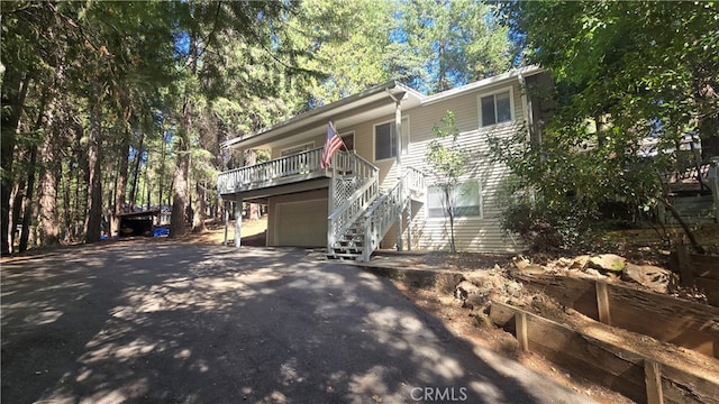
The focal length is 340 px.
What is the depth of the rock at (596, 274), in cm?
480.5
